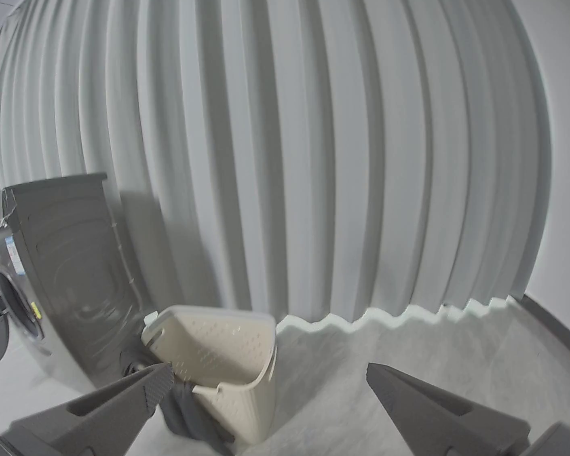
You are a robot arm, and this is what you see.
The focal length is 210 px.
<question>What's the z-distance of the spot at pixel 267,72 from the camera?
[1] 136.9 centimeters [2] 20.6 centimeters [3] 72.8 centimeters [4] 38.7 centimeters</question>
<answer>[3] 72.8 centimeters</answer>
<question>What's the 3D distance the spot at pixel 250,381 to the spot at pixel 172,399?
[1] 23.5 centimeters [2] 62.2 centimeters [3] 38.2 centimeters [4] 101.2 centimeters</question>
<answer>[3] 38.2 centimeters</answer>
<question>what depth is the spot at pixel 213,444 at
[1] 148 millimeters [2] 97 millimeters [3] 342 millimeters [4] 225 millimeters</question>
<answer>[3] 342 millimeters</answer>
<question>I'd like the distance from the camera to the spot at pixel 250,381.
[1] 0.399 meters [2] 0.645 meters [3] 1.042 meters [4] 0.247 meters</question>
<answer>[2] 0.645 meters</answer>
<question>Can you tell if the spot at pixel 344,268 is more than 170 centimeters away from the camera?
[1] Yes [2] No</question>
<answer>[2] No</answer>
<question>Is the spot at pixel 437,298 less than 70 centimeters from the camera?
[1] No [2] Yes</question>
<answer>[1] No</answer>
